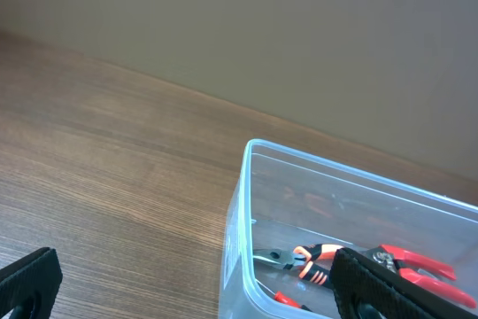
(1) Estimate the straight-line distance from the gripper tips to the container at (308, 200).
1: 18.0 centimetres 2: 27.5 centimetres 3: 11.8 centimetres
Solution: 2
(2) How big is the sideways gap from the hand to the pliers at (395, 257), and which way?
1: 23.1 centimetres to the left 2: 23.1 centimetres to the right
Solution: 2
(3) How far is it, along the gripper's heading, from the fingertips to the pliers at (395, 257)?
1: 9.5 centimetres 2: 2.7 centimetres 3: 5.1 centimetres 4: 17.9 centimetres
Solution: 4
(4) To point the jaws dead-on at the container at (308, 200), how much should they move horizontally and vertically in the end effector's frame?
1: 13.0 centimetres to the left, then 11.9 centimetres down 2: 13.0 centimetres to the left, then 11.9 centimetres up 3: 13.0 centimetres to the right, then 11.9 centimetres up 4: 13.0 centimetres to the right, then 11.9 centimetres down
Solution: 4
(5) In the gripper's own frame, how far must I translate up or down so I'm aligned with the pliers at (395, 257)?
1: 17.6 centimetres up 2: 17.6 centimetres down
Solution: 2
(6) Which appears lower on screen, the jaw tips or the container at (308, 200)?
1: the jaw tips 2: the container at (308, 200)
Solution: 1
